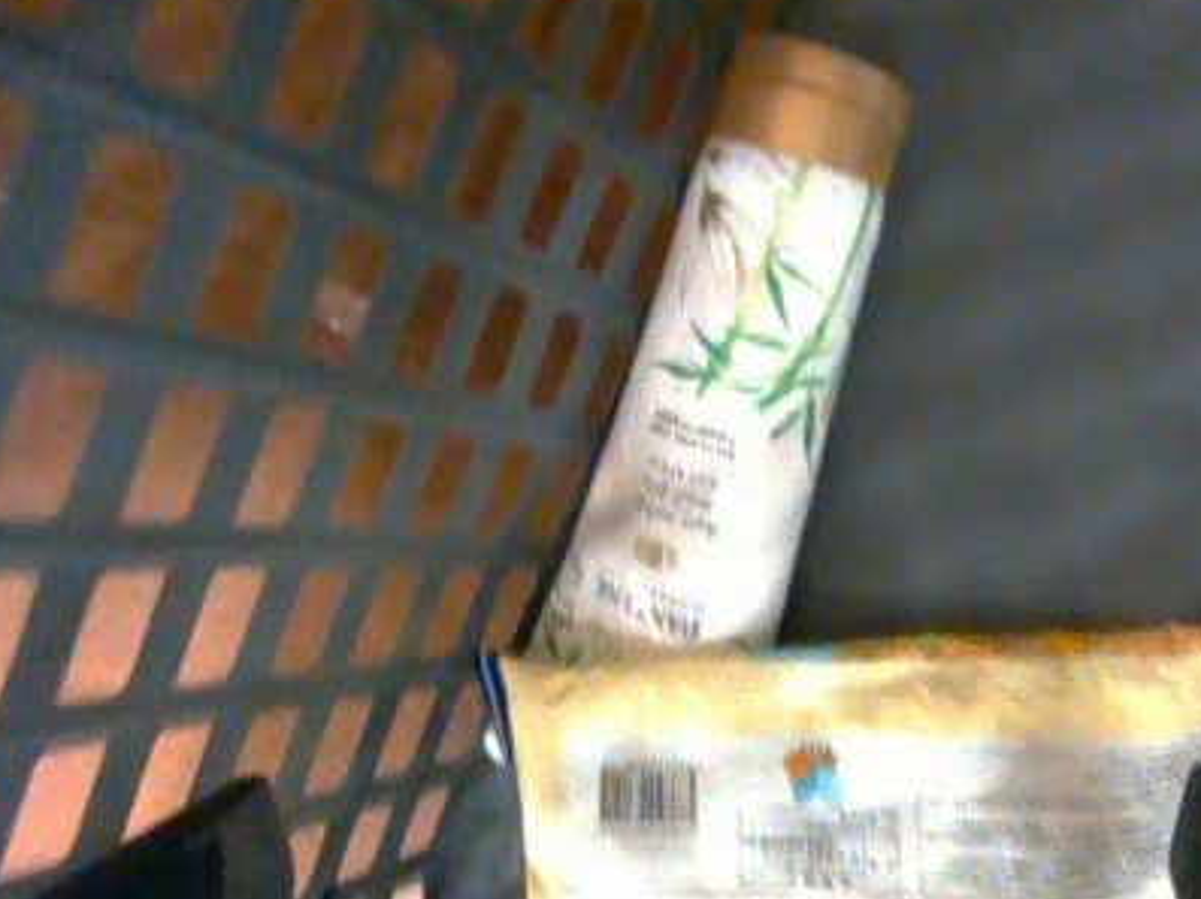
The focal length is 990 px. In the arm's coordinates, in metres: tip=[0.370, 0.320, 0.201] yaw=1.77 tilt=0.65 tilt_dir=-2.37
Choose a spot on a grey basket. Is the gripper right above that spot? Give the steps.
Grey basket: at (228, 186)
Where the gripper would land: (974, 666)
Offset right in the image: about -0.097 m
Offset up in the image: about 0.084 m
Image right, in the arm's axes = (cos(yaw), sin(yaw)) = (cos(1.77), sin(1.77)) = (-0.198, 0.980)
Image up, in the arm's axes = (-sin(yaw), cos(yaw)) = (-0.980, -0.198)
Move = offset right * image right + offset up * image up = -0.097 * (-0.198, 0.980) + 0.084 * (-0.980, -0.198) = (-0.063, -0.112) m
New position = tip + move = (0.370, 0.320) + (-0.063, -0.112) = (0.307, 0.208) m
Length of the move = sqrt((-0.063)^2 + (-0.112)^2) = 0.129 m
Lined up (within 0.02 m)? 0.129 >= 0.02, so no
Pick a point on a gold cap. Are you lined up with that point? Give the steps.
Gold cap: at (818, 107)
Where the gripper would land: (974, 666)
Offset right in the image: about -0.032 m
Offset up in the image: about 0.133 m
Image right, in the arm's axes = (cos(yaw), sin(yaw)) = (cos(1.77), sin(1.77)) = (-0.198, 0.980)
Image up, in the arm's axes = (-sin(yaw), cos(yaw)) = (-0.980, -0.198)
Move = offset right * image right + offset up * image up = -0.032 * (-0.198, 0.980) + 0.133 * (-0.980, -0.198) = (-0.124, -0.058) m
New position = tip + move = (0.370, 0.320) + (-0.124, -0.058) = (0.246, 0.262) m
Length of the move = sqrt((-0.124)^2 + (-0.058)^2) = 0.137 m
Lined up (within 0.02 m)? 0.137 >= 0.02, so no
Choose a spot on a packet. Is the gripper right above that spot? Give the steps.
Packet: at (851, 836)
Where the gripper would land: (974, 666)
Offset right in the image: about -0.029 m
Offset up in the image: about -0.043 m
Image right, in the arm's axes = (cos(yaw), sin(yaw)) = (cos(1.77), sin(1.77)) = (-0.198, 0.980)
Image up, in the arm's axes = (-sin(yaw), cos(yaw)) = (-0.980, -0.198)
Move = offset right * image right + offset up * image up = -0.029 * (-0.198, 0.980) + (-0.043) * (-0.980, -0.198) = (0.048, -0.020) m
New position = tip + move = (0.370, 0.320) + (0.048, -0.020) = (0.418, 0.300) m
Length of the move = sqrt(0.048^2 + (-0.020)^2) = 0.052 m
Lined up (within 0.02 m)? 0.052 >= 0.02, so no
